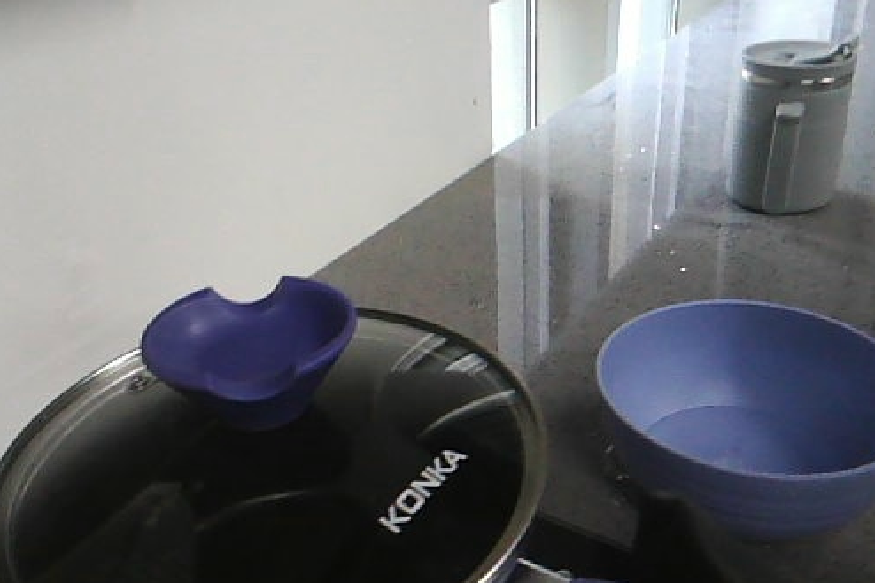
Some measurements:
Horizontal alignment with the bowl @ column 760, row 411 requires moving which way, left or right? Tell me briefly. Hmm, right.
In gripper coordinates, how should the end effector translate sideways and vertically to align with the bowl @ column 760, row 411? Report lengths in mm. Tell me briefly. Go 193 mm to the right and 154 mm down.
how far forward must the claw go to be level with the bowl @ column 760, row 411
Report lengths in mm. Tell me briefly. Still 330 mm.
